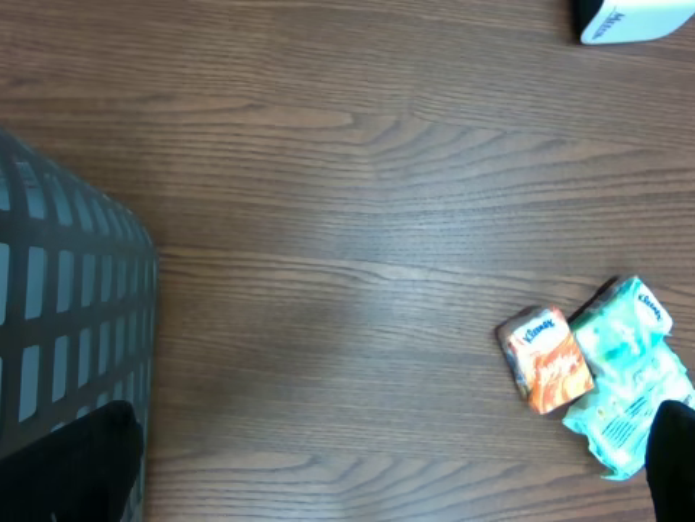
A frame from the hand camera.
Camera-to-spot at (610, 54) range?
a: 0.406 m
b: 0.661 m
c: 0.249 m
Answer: a
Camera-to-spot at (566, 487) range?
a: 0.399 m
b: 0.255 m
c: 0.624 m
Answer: a
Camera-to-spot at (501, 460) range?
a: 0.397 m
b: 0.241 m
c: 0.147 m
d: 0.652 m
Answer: a
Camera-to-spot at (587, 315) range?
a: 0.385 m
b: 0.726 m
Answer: a
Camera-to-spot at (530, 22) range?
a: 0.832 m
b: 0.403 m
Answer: b
